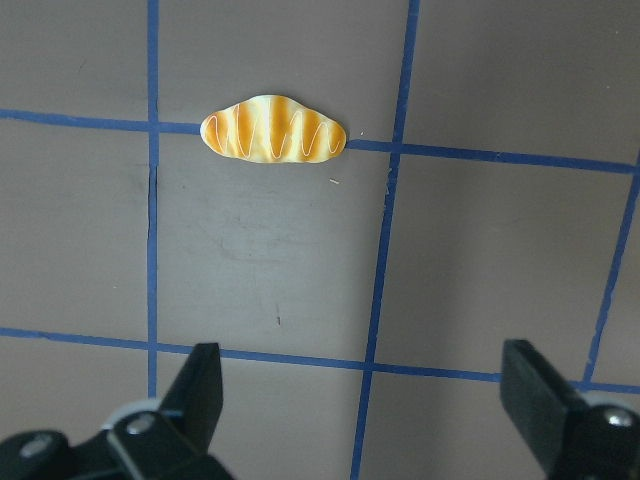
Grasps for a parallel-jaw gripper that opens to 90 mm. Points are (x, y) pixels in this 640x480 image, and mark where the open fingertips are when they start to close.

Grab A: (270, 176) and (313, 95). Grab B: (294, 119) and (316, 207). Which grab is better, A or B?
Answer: A

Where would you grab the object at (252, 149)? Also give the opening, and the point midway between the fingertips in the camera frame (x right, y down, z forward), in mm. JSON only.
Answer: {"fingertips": [[274, 83], [277, 172]], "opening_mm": 82, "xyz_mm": [-50, -104, 445]}

